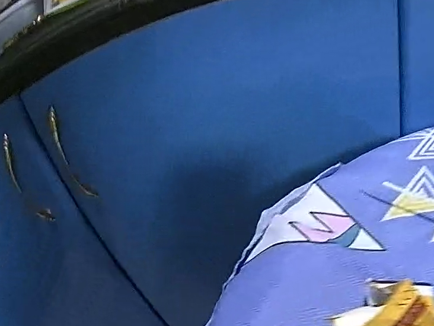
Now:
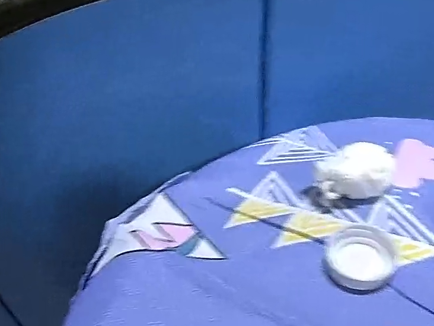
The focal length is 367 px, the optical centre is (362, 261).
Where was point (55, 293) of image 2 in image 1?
[186, 272]
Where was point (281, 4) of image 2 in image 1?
[415, 2]
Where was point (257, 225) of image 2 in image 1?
[413, 219]
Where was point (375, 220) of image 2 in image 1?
out of view
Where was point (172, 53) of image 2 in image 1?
[312, 48]
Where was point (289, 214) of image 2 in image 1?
out of view
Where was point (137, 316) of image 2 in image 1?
[300, 301]
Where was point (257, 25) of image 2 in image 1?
[393, 21]
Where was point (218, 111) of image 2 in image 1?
[359, 104]
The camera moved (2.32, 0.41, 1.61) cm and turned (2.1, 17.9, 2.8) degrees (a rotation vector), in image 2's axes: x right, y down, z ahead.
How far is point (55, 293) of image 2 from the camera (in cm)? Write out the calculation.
Same point in image 1: (186, 272)
Lens distortion: too large to triangulate
Depth ≈ 31.3 cm
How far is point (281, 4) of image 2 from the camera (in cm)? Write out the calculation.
Same point in image 1: (415, 2)
Lens distortion: too large to triangulate
Depth ≈ 27.4 cm
